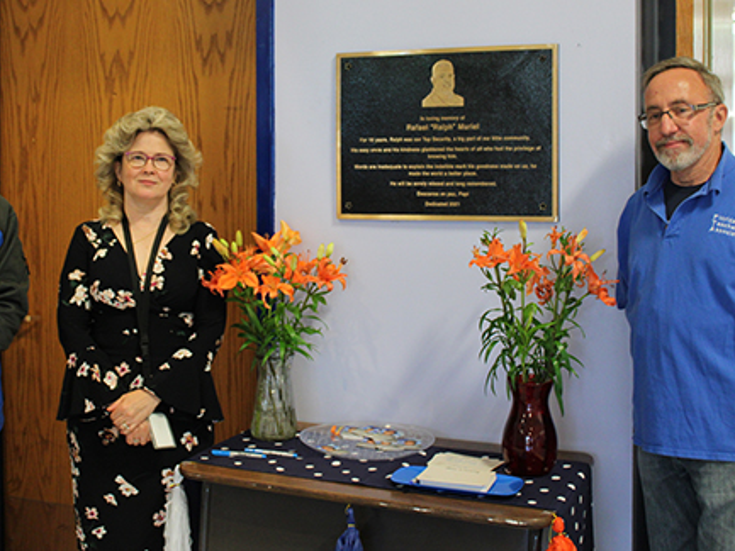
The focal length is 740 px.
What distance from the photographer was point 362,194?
2.22 metres

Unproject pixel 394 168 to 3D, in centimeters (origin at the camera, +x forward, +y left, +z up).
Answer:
(218, -8, 31)

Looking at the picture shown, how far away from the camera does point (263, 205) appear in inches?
90.9

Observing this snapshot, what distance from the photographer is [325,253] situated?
7.11 ft

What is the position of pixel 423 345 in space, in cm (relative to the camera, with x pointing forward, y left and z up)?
(218, -16, -20)

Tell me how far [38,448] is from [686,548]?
221cm

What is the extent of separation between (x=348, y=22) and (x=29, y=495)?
6.84 feet

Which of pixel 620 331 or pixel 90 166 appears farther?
pixel 90 166

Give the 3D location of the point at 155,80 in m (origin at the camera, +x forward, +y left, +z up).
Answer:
(2.54, 0.74, 0.68)

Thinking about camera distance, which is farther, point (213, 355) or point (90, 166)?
point (90, 166)

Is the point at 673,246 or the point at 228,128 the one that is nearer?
the point at 673,246

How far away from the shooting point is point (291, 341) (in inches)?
81.4

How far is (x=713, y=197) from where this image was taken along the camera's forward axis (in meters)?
1.68

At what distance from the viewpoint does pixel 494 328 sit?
2.06 meters

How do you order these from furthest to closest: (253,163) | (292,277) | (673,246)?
(253,163) → (292,277) → (673,246)

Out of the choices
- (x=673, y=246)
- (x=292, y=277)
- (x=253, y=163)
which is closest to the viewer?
(x=673, y=246)

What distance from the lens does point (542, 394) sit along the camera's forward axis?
1847 mm

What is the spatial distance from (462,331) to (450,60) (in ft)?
2.55

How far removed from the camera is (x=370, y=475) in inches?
71.9

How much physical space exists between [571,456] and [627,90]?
99cm

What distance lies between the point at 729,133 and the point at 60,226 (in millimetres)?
2513

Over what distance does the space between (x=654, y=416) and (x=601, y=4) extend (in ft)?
3.58

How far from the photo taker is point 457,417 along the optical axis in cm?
216
